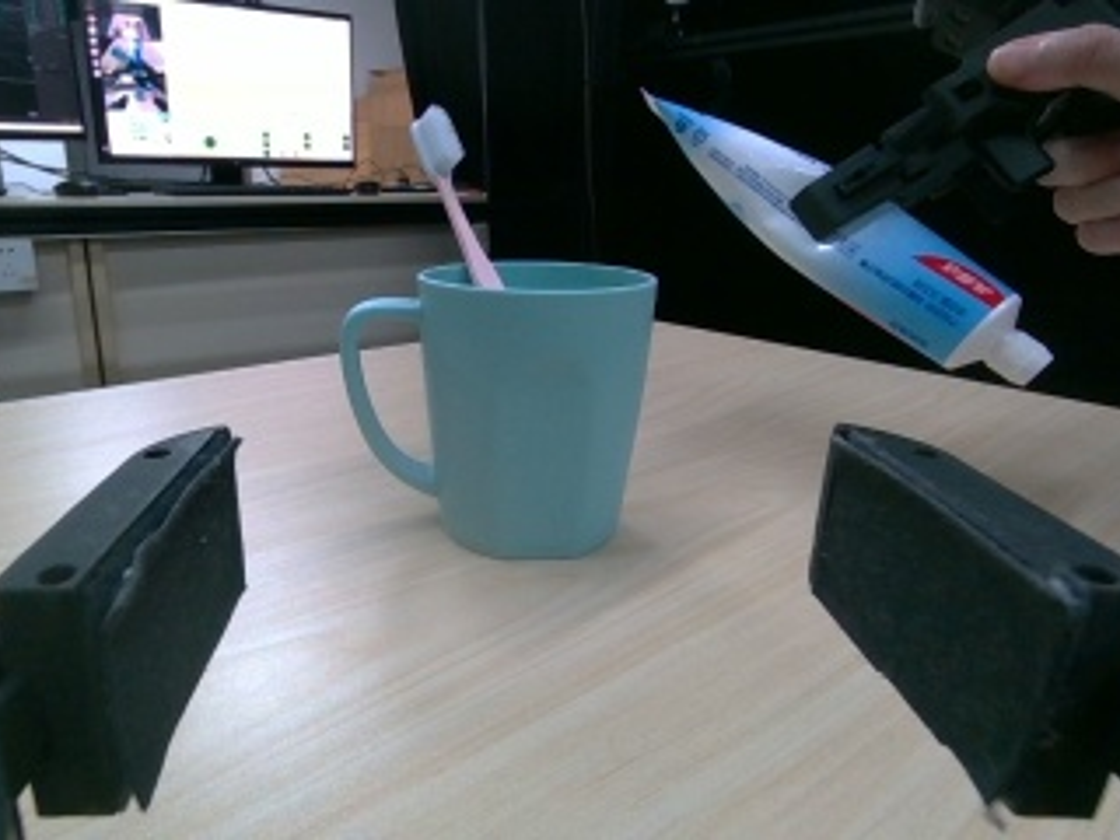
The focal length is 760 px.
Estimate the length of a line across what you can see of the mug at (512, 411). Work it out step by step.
Physical span ≈ 10.8 cm
Endpoints: (355, 411), (638, 411)
Span in pixels = 638 - 355 = 283 px
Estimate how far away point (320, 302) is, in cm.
171.1
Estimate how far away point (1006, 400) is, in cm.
49.1
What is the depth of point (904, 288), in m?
0.312
